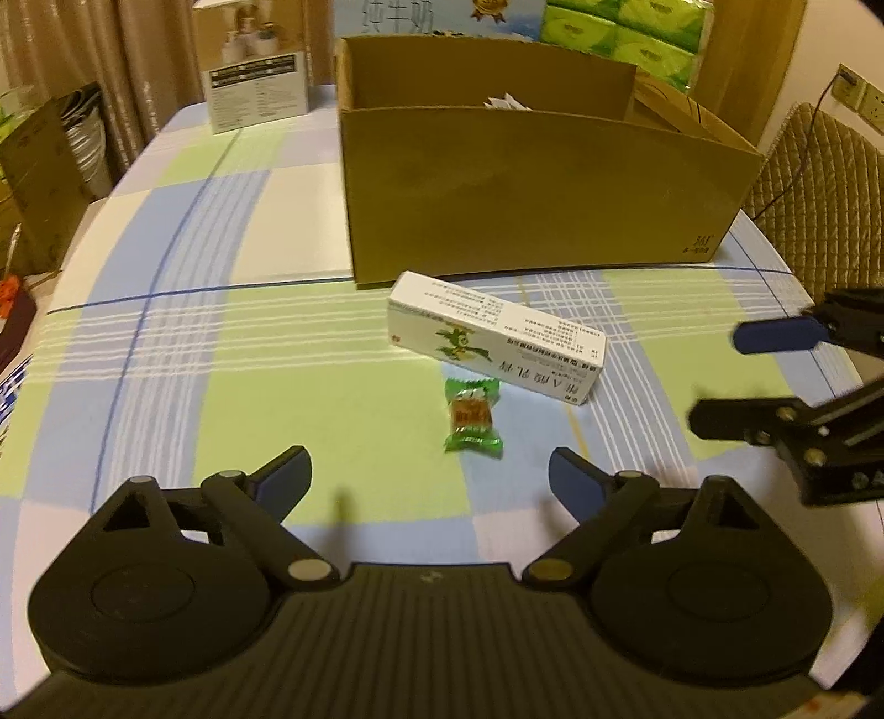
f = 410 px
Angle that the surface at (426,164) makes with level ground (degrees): 89
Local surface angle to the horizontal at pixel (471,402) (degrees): 7
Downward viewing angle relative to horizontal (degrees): 55
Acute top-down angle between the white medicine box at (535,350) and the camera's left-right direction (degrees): 20
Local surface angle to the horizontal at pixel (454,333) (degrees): 85
